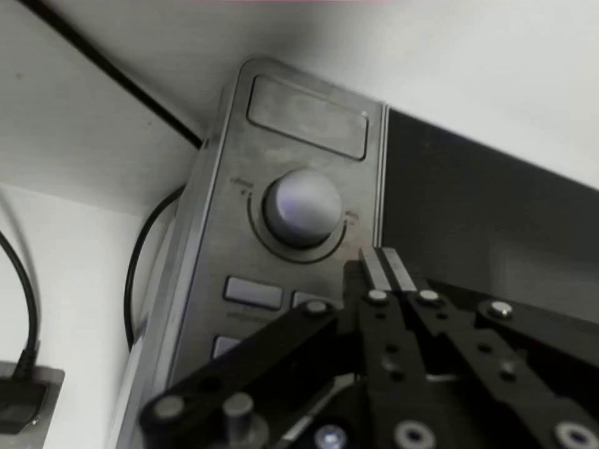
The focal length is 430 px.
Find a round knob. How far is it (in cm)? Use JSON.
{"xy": [304, 206], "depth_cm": 17.0}
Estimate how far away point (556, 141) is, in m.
0.252
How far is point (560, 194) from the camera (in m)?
0.256
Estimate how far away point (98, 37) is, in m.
0.221
